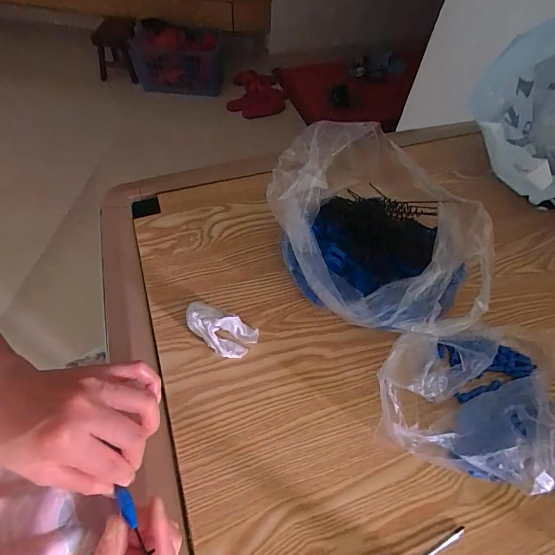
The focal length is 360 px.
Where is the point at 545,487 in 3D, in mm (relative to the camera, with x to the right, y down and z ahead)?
(254, 199, 339)

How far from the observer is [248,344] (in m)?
0.443

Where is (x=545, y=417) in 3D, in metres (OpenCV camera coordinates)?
(0.282, 0.148, 0.378)

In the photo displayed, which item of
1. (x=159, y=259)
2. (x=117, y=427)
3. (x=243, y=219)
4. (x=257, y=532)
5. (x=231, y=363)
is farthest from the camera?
(x=243, y=219)

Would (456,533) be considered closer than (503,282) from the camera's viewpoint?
Yes

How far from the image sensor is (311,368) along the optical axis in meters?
0.432

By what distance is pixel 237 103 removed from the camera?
2317 millimetres

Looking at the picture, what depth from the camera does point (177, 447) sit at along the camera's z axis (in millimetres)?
378

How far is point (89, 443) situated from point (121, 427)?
0.81 inches

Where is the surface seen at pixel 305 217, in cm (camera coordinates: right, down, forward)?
(3.1, -6.8, 40.4)

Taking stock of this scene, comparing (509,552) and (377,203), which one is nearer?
(509,552)

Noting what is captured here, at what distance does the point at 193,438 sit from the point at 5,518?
161mm

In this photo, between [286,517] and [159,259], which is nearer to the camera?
[286,517]

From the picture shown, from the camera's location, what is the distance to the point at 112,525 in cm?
24.3

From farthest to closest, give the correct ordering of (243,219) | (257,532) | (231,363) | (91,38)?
(91,38)
(243,219)
(231,363)
(257,532)

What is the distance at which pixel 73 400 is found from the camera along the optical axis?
234 mm

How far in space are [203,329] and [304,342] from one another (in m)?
0.125

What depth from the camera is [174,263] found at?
50.2cm

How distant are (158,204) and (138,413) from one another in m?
0.384

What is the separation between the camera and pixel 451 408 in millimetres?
409

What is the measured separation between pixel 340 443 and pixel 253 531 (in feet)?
0.392

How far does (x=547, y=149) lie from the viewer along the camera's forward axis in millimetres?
593

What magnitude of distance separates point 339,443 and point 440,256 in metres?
0.231
